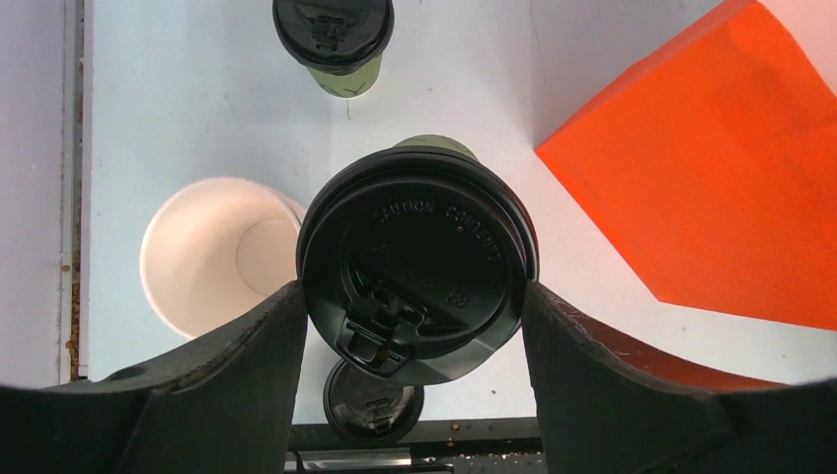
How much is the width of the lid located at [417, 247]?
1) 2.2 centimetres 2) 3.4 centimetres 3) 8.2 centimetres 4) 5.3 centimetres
3
